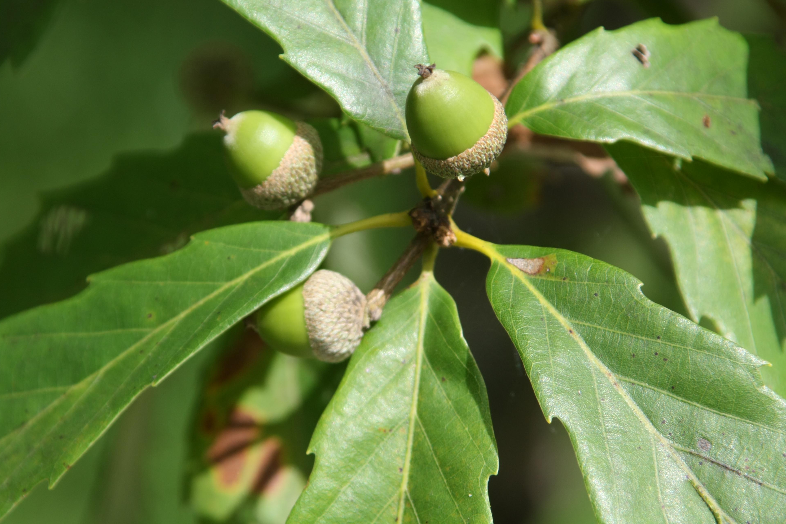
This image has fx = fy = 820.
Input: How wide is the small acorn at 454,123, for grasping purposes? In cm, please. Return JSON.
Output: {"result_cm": 1.5}
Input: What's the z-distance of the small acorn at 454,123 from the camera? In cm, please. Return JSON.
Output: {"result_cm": 12.0}
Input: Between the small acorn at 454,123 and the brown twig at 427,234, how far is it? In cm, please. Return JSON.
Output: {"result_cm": 2.4}
